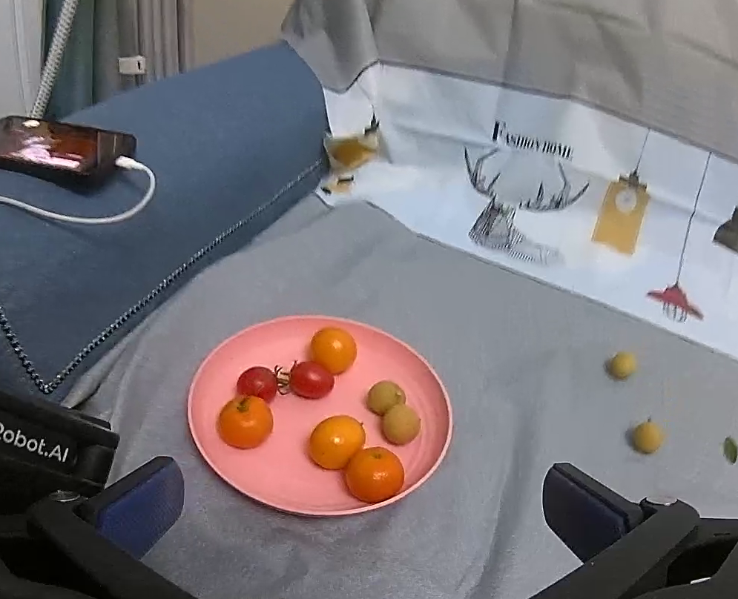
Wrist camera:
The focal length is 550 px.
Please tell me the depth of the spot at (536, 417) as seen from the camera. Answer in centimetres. It's 45.8 cm away.
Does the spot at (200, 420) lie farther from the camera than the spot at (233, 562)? Yes.
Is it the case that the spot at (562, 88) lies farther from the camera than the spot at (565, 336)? Yes.
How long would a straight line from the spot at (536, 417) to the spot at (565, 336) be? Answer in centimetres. approx 13.0 cm
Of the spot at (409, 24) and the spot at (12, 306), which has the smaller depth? The spot at (12, 306) sits closer.
